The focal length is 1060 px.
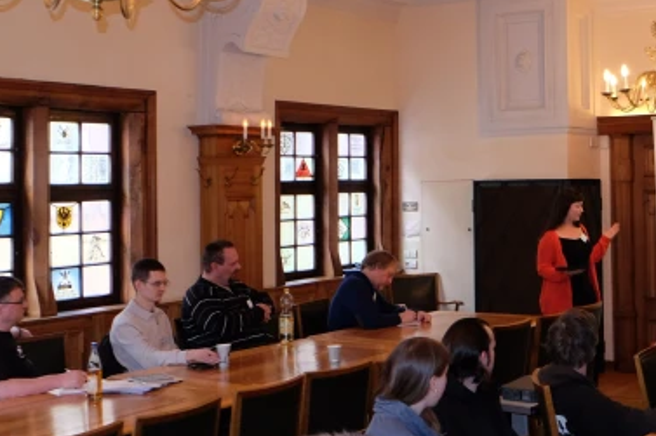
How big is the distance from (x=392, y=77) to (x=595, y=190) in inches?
87.1

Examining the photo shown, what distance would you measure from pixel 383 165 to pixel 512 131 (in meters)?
1.32

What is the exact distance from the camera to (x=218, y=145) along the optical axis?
7.95m

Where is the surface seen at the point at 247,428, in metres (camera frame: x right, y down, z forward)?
(-0.30, 0.81, 4.23)

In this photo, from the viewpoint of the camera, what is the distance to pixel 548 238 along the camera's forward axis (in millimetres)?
8057

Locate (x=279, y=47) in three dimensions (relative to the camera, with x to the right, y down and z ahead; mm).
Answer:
(-371, -1313, 8205)

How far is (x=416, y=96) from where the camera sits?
9.77m

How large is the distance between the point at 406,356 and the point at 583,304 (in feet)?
18.0

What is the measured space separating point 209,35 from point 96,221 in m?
1.59

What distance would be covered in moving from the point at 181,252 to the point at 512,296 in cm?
290

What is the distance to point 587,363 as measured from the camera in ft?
13.2

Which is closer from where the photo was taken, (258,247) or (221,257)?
(221,257)

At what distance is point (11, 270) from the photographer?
7175 millimetres

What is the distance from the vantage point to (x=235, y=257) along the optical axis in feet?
21.0

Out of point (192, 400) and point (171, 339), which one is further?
point (171, 339)

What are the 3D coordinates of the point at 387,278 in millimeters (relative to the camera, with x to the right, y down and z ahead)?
(386, 393, 6915)

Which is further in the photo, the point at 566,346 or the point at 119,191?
the point at 119,191

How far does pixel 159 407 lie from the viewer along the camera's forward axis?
4.51 meters

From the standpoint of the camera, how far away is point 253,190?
8.20 metres

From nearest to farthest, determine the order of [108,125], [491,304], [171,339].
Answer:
[171,339], [108,125], [491,304]

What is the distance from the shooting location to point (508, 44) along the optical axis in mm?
9118

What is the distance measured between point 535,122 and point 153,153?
10.7 feet

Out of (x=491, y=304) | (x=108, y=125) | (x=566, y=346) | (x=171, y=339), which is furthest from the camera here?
(x=491, y=304)
